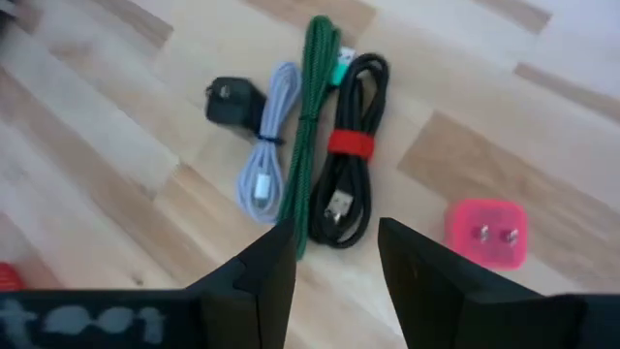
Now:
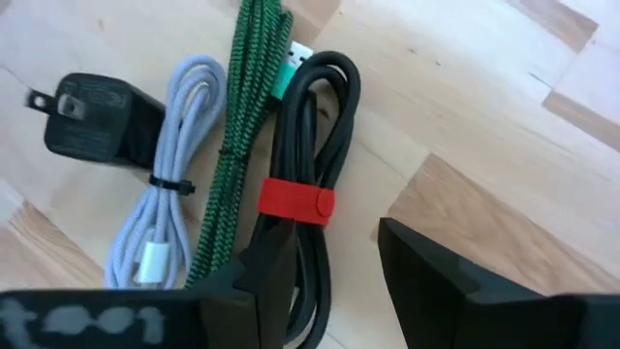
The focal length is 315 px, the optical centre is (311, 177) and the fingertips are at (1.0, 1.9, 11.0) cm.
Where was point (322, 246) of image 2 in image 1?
[365, 170]
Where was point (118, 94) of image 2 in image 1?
[244, 86]
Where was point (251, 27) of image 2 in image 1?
[315, 41]
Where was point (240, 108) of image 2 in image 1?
[311, 91]
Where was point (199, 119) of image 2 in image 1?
[287, 100]
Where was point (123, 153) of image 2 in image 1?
[245, 121]
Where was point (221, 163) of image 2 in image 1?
[301, 125]
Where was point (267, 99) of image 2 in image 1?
[327, 86]
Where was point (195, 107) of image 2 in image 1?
[285, 92]
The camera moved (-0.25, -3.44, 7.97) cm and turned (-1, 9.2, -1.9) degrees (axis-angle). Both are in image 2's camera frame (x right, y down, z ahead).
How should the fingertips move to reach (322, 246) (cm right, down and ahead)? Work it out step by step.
Same point in image 1: (365, 170)
Lens distortion: small
With the camera's turn undone = (365, 170) rotated by (1, -9.2, 1.9) degrees = (314, 166)
Shift in y = 166 - 246 = -80 px
Pixels from centre = 166 - 177 = -11 px
Depth = (focal length · move down - pixels from centre · move ahead) / shift = (315 · (-3.44) - (-11) · 7.97) / (-80) = (-1083.6 - (-87.67)) / (-80) = -995.93 / (-80) = 12.4 cm
Right of the camera = (x - centre x) · depth / focal length = (322 - 311) · 12.4 / 315 = 0.4 cm
Down from the camera = (y - centre y) · depth / focal length = (246 - 177) · 12.4 / 315 = 2.7 cm
From the fingertips = (right, down, depth) - fingertips = (0.4, 2.7, 12.4) - (1.0, 1.9, 11.0) = (-0.6, 0.8, 1.4) cm
Between the fingers? maybe
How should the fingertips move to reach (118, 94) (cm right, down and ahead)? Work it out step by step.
Same point in image 1: (244, 86)
Lens distortion: small
With the camera's turn undone = (244, 86) rotated by (1, -9.2, 1.9) degrees = (192, 72)
Shift in x = 192 - 118 = 74 px
Pixels from centre = 192 - 311 = -119 px
Depth = (focal length · move right - pixels from centre · move ahead) / shift = (315 · (-0.25) - (-119) · 7.97) / 74 = (-78.75 - (-948.43)) / 74 = 869.68 / 74 = 11.8 cm
Right of the camera = (x - centre x) · depth / focal length = (118 - 311) · 11.8 / 315 = -7.2 cm
Down from the camera = (y - centre y) · depth / focal length = (94 - 177) · 11.8 / 315 = -3.1 cm
From the fingertips = (right, down, depth) - fingertips = (-7.2, -3.1, 11.8) - (1.0, 1.9, 11.0) = (-8.2, -5.0, 0.8) cm
Between the fingers? no
